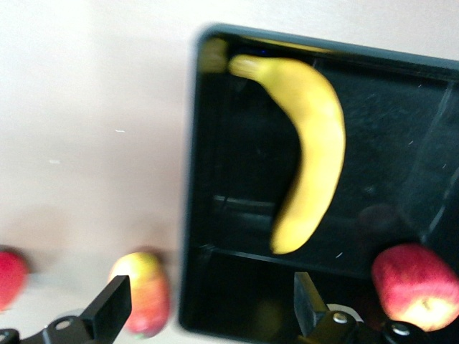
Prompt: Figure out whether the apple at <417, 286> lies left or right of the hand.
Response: Right.

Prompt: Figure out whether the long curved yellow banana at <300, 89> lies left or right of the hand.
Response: Right.

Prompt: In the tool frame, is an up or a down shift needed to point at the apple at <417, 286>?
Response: In the tool frame, pointing straight at the apple at <417, 286> requires the gripper to move down.

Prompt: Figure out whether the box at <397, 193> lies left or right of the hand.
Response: Right.

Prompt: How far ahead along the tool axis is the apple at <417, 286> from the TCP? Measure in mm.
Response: I'd say 93 mm.

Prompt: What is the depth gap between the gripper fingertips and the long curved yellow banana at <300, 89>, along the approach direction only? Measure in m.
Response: Close to 0.067 m.

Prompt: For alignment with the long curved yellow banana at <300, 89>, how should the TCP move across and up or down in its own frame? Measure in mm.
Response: Move the gripper 64 mm right and 124 mm up.

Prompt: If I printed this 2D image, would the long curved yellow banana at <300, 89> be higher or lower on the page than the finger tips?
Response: The long curved yellow banana at <300, 89> is higher in the 2D image.

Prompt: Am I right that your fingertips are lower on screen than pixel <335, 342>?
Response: No.

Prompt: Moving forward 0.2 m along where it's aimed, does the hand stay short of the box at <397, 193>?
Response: No.

